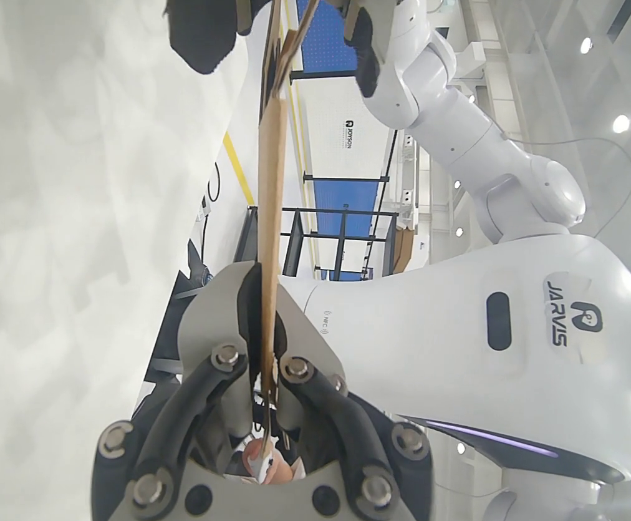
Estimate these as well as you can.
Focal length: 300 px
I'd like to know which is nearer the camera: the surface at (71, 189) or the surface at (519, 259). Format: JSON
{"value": "surface at (71, 189)"}
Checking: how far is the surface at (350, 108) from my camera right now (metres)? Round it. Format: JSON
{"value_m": 3.39}
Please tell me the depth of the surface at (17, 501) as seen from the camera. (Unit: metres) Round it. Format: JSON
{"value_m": 0.16}
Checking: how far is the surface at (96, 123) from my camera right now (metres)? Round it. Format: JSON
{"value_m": 0.23}
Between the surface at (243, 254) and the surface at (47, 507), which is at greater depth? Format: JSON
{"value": "surface at (243, 254)"}
